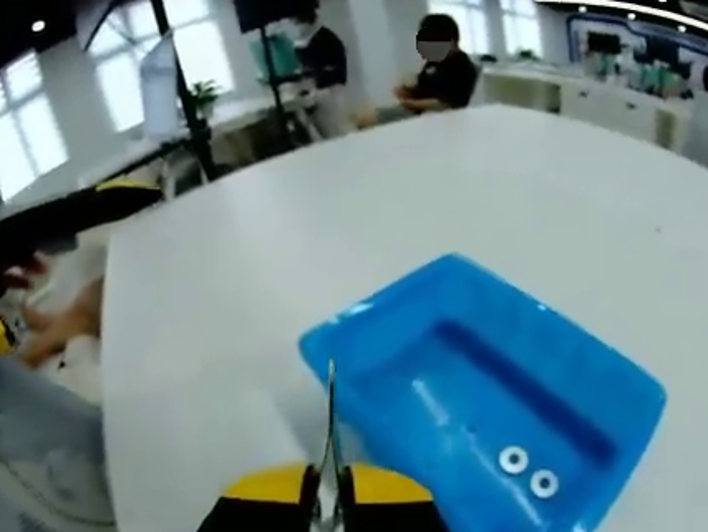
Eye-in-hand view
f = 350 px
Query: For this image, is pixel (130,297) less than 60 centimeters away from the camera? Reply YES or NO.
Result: YES
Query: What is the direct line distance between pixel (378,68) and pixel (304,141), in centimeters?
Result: 193.6
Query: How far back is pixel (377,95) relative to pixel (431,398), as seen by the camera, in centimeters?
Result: 360.5
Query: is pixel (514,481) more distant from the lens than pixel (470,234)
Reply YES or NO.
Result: NO
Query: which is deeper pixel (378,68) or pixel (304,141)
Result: pixel (378,68)
